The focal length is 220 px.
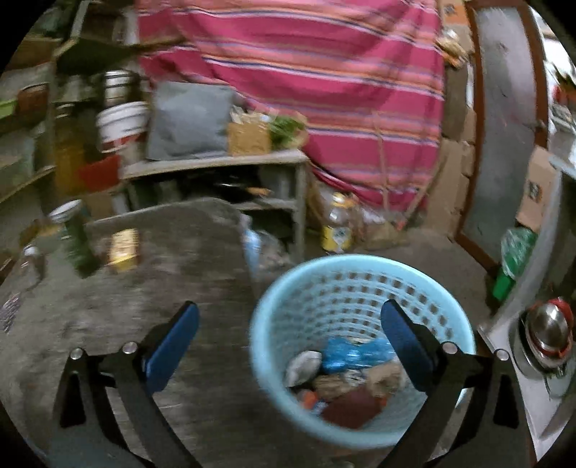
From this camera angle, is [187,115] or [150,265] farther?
[187,115]

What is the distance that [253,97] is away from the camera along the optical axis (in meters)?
0.977

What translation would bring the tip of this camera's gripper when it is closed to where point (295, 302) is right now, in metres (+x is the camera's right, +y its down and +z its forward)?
(0.008, 0.050, 0.153)

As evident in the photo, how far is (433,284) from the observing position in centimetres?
25.3

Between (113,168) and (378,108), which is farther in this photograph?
(378,108)

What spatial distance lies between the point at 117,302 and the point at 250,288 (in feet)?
0.641

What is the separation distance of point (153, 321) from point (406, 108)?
151.6 cm

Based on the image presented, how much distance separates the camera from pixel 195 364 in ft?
0.546

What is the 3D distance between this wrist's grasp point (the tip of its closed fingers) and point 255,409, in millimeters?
106

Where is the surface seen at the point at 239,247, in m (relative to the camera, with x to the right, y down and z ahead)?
(-0.087, 0.019, 0.388)

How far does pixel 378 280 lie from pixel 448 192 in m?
1.432

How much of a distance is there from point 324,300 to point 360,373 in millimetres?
140

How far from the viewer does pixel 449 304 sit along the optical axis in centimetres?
22.3

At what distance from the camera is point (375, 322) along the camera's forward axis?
1.107 feet

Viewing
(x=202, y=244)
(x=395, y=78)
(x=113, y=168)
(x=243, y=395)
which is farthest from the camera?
(x=395, y=78)

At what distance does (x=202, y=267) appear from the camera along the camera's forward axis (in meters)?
0.296

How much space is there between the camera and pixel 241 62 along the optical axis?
2.824ft

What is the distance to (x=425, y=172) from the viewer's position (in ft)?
4.137

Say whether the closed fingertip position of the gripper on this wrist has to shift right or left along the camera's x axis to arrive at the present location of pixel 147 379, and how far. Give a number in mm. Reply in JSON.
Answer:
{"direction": "left", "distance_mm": 50}

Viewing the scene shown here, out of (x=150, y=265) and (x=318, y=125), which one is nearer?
(x=150, y=265)

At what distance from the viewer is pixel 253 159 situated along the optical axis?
2.480 ft

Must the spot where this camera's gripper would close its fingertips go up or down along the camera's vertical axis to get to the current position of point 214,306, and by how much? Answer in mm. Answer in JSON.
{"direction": "down", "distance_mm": 43}

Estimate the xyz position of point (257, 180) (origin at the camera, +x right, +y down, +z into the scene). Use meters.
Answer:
(-0.138, -0.243, 0.939)

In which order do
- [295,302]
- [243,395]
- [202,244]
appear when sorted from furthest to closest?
[202,244]
[295,302]
[243,395]

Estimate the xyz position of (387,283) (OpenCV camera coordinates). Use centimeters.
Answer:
(14.9, 7.1, 30.6)

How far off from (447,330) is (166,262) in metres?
0.414

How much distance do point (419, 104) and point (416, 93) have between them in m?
0.076
